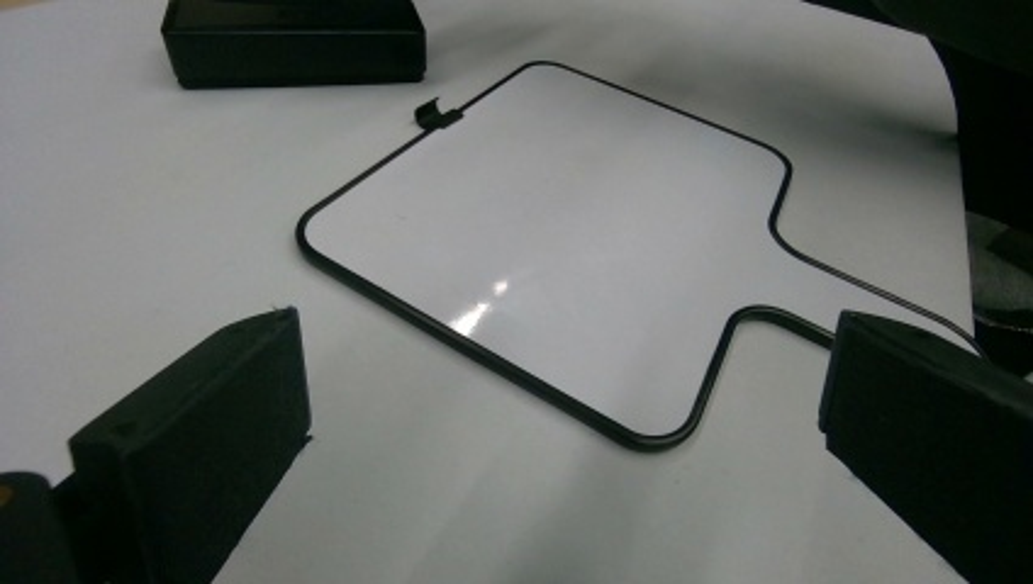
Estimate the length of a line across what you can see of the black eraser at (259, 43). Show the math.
Physical size: about 12.1 cm
Endpoints: (166, 43), (425, 43)
Size in pixels = 425 - 166 = 259 px
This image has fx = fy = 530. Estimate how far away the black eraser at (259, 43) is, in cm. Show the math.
Depth = focal length * physical size / size in pixels = 530 * 12.1 / 259 = 24.8 cm
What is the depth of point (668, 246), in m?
0.220
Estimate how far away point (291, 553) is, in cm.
13.2
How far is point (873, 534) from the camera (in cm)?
15.3
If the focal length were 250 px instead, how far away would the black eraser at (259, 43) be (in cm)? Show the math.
Depth = focal length * physical size / size in pixels = 250 * 12.1 / 259 = 11.7 cm
